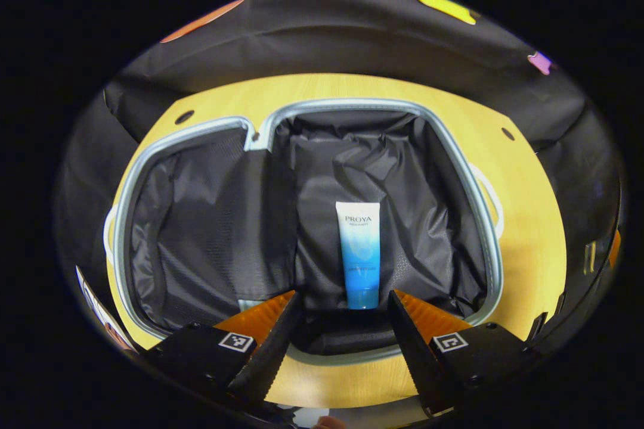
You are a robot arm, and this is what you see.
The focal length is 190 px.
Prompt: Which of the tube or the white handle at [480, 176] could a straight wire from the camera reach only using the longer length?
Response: The white handle

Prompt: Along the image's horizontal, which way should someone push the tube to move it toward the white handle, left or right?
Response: Right

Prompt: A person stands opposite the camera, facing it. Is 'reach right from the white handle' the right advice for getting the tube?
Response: Yes

